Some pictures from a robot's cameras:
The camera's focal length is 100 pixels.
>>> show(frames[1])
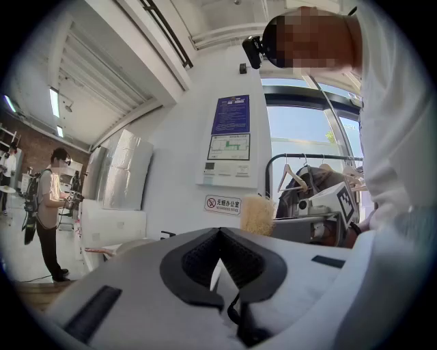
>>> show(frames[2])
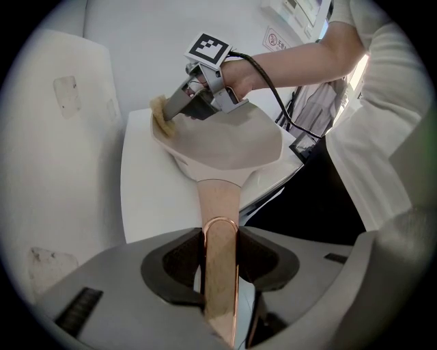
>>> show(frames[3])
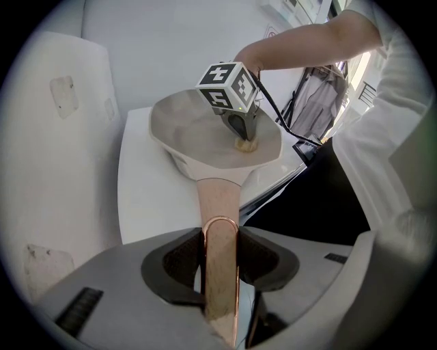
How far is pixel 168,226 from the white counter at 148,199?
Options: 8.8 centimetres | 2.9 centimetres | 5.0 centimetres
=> 5.0 centimetres
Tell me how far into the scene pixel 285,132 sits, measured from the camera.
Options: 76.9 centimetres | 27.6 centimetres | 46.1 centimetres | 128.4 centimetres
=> 46.1 centimetres
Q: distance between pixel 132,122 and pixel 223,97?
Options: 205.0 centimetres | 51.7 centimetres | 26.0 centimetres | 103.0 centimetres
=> 26.0 centimetres
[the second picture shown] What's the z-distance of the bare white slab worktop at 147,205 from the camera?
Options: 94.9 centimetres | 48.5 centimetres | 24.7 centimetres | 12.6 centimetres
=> 12.6 centimetres
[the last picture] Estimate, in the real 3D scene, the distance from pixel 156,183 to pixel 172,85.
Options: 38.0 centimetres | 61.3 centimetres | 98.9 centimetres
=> 38.0 centimetres
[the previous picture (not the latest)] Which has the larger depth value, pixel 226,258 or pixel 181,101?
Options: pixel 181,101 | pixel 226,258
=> pixel 181,101
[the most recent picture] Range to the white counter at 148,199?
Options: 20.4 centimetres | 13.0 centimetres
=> 13.0 centimetres
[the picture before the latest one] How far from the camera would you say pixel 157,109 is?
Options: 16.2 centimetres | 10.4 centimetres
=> 16.2 centimetres
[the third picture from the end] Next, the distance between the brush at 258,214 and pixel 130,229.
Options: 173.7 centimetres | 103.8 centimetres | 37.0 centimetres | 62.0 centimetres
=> 103.8 centimetres
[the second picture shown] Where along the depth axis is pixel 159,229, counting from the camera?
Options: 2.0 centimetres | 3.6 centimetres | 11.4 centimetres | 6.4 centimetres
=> 11.4 centimetres
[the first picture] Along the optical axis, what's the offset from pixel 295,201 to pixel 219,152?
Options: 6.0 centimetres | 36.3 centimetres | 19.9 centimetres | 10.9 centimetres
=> 19.9 centimetres
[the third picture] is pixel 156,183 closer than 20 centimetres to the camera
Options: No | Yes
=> Yes
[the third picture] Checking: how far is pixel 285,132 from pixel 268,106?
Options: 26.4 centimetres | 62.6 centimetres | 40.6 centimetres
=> 26.4 centimetres
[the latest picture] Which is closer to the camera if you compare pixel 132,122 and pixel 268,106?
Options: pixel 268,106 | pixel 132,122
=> pixel 132,122
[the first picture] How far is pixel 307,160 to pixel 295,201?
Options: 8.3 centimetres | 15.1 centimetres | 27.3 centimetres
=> 27.3 centimetres
